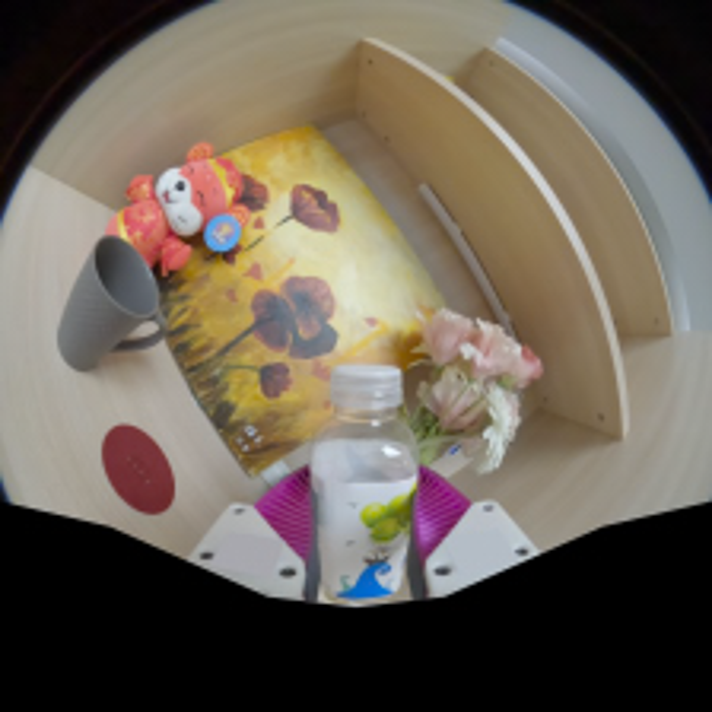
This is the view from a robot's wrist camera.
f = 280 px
What's the distance to point (176, 424) from the camera position?
(A) 10.8 inches
(B) 22.8 inches
(C) 15.7 inches
(A)
Say whether point (233, 278) is located less than 6 inches from the camera that shot this.
(A) Yes
(B) No
(B)
Point (274, 475) vs point (519, 173): is the first one nearer the camera?
(A) Yes
(B) No
(B)
Does point (325, 135) lie farther from the camera than point (551, 300)?
(A) No
(B) Yes
(B)
What's the camera depth reading for point (491, 201)?
(A) 57.8 inches
(B) 26.7 inches
(C) 12.3 inches
(C)
Estimate the true distance between point (176, 424) and point (491, 201).
(A) 4.4 inches
(B) 9.3 inches
(C) 19.9 inches
(C)
